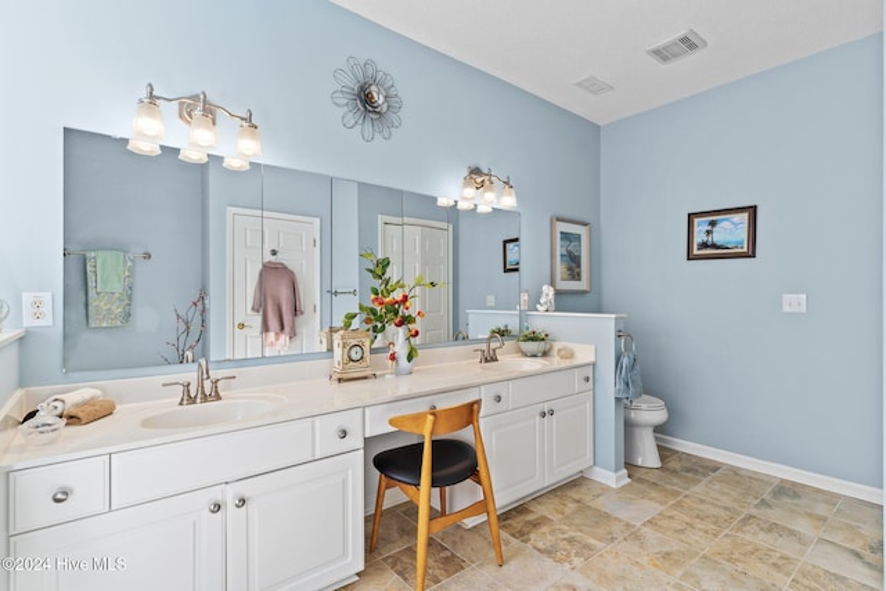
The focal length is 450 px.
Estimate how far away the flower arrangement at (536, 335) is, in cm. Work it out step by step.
Edge pixels: (517, 337), (550, 337)
True size ≈ 21.9 cm
Apparent size = 550 - 517 = 33 px
Distance from the camera = focal length · true size / apparent size = 450 · 21.9 / 33 = 298.6 cm
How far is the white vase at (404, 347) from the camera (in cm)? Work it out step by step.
Edge pixels: (405, 326), (404, 375)
True size ≈ 25.2 cm
Apparent size = √((405 - 404)² + (375 - 326)²) = 49 px
Distance from the camera = focal length · true size / apparent size = 450 · 25.2 / 49 = 231.4 cm
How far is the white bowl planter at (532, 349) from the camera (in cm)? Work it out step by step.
Edge pixels: (518, 345), (551, 345)
True size ≈ 22.4 cm
Apparent size = 551 - 518 = 33 px
Distance from the camera = focal length · true size / apparent size = 450 · 22.4 / 33 = 305.5 cm
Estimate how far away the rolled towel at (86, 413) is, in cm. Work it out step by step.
Edge pixels: (65, 420), (114, 401)
True size ≈ 17.5 cm
Apparent size = √((114 - 65)² + (420 - 401)²) = 53 px
Distance from the camera = focal length · true size / apparent size = 450 · 17.5 / 53 = 148.6 cm
